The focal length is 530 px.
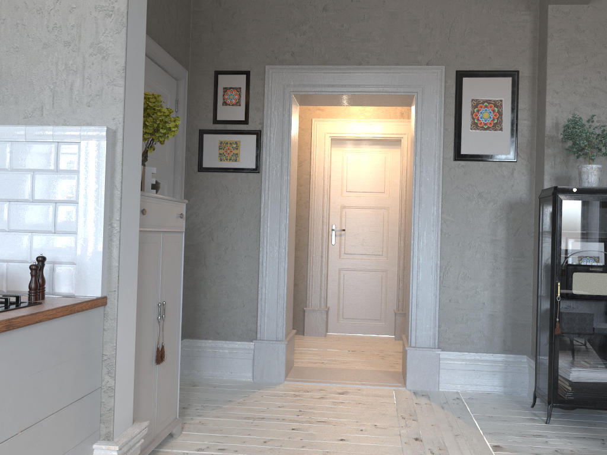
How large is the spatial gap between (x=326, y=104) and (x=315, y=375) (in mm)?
2184

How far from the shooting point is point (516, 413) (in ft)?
11.1

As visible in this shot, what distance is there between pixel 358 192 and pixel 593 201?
3010mm

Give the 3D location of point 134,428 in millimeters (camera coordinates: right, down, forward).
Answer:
(-799, 838, 2193)

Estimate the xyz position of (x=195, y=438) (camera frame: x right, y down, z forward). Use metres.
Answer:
(-0.71, 1.14, 2.83)

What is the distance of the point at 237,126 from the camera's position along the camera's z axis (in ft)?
13.3

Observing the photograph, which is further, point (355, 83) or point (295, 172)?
point (295, 172)

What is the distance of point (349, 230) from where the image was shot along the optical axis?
5.94 meters

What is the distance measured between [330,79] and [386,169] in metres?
2.10

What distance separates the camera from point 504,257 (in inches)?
152

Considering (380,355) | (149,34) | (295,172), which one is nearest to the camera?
(149,34)

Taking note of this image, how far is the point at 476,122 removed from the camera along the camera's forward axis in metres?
3.89

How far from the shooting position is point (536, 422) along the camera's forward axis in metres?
3.25

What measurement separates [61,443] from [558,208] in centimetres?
288

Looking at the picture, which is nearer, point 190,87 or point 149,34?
point 149,34

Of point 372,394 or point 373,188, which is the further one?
point 373,188

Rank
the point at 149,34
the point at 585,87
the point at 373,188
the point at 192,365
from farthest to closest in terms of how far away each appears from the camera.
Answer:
the point at 373,188
the point at 192,365
the point at 585,87
the point at 149,34

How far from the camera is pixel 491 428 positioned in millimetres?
3110

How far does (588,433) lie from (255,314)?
7.70 ft

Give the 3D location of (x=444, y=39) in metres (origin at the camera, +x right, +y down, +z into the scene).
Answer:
(0.89, -1.40, 3.93)

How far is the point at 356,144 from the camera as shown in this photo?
234 inches

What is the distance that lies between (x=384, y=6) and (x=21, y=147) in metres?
2.86

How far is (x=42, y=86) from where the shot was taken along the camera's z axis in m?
2.10
